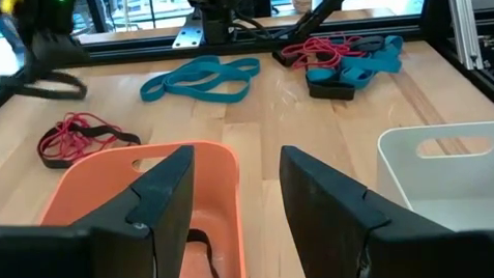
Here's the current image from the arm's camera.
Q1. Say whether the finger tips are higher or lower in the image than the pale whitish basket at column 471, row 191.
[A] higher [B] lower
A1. [A]

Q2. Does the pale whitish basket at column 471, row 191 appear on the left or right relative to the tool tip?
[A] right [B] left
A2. [A]

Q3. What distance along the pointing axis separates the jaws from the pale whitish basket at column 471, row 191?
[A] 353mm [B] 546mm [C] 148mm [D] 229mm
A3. [C]

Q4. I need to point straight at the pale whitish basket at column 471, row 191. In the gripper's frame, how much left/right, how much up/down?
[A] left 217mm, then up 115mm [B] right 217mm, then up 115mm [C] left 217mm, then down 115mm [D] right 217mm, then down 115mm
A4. [D]

